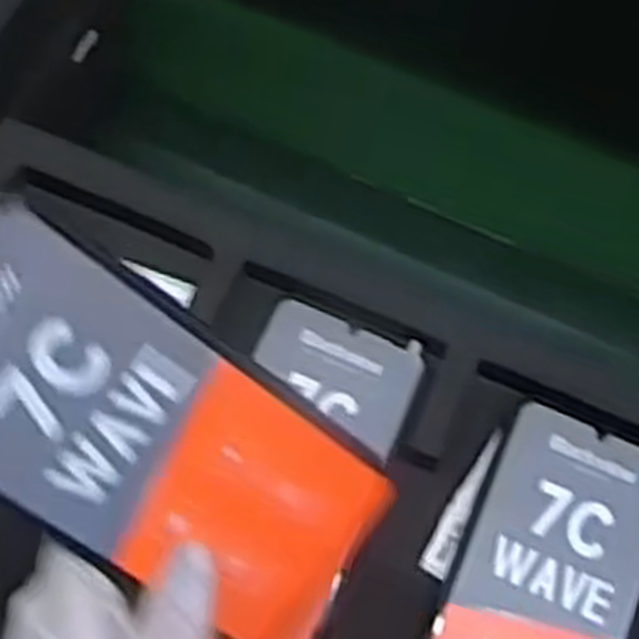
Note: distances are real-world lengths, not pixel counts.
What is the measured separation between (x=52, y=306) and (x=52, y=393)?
0.026 m

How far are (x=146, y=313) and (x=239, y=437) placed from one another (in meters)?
0.051

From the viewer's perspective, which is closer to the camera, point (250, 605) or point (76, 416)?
point (76, 416)

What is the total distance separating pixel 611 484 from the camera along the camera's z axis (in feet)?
1.712

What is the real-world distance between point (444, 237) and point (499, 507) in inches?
13.49

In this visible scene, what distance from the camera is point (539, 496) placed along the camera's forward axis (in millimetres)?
519

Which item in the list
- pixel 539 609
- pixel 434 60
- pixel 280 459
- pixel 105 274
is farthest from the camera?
pixel 434 60

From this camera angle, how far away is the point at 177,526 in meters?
0.367

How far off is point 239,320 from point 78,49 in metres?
0.261

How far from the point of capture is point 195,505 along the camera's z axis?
1.208 ft

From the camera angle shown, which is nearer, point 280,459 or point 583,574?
point 280,459

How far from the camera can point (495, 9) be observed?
83.1cm

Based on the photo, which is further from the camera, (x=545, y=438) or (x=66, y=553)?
(x=545, y=438)

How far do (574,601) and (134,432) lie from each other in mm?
239

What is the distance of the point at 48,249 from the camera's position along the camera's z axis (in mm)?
327

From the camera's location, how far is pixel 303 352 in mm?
534

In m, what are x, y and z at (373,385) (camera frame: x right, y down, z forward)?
(0.024, 0.029, 0.532)

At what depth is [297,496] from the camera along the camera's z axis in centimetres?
38.2

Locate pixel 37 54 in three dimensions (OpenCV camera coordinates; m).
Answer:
(-0.160, -0.150, 0.646)

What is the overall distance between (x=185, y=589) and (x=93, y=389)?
2.72 inches

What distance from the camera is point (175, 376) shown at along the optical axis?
35.2cm

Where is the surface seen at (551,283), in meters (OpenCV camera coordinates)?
(0.162, -0.026, 0.837)

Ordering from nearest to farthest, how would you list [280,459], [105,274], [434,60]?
[105,274] → [280,459] → [434,60]
